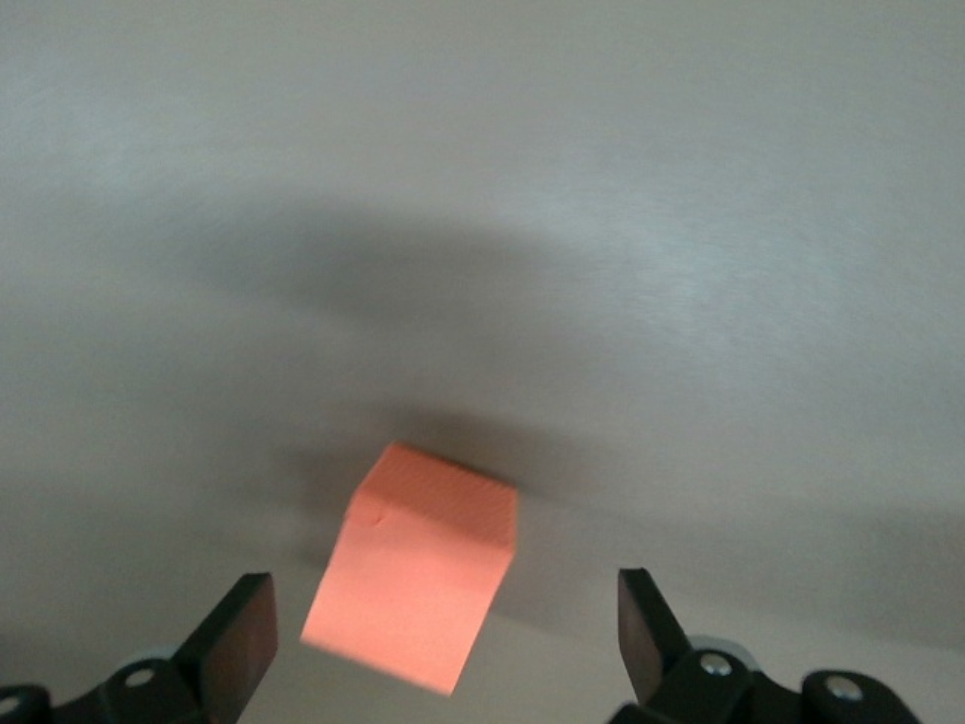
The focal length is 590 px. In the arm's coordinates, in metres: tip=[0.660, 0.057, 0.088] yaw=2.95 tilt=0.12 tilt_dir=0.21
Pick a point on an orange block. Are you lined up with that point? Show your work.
Orange block: pixel (427, 539)
Where the gripper would land: (469, 506)
Gap right in the picture ≈ -0.013 m
Gap up in the picture ≈ -0.007 m
Picture right, in the arm's axes = (cos(yaw), sin(yaw)) = (cos(2.95), sin(2.95)) = (-0.982, 0.190)
Picture up, in the arm's axes = (-sin(yaw), cos(yaw)) = (-0.190, -0.982)
Move = gap right * picture right + gap up * picture up = -0.013 * (-0.982, 0.190) + (-0.007) * (-0.190, -0.982) = (0.014, 0.004) m
New position = tip + move = (0.660, 0.057) + (0.014, 0.004) = (0.674, 0.061) m
Length of the move = sqrt(0.014^2 + 0.004^2) = 0.015 m
Lined up (within 0.02 m)? 0.015 < 0.02, so yes
